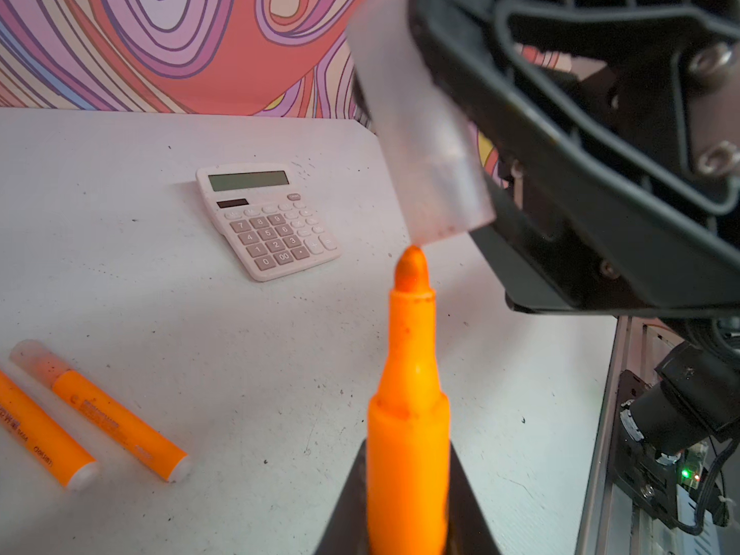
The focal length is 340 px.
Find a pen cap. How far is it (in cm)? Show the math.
Position in the image: (31, 356)
Opposite edges: (17, 344), (59, 377)
Apparent size = sqrt((59 - 17)^2 + (377 - 344)^2) = 53 px
Physical size ≈ 3.5 cm
Distance = focal length * physical size / apparent size = 340 * 3.5 / 53 = 22.5 cm
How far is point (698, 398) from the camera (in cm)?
32.8
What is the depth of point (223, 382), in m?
0.265
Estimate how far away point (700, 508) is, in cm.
34.2
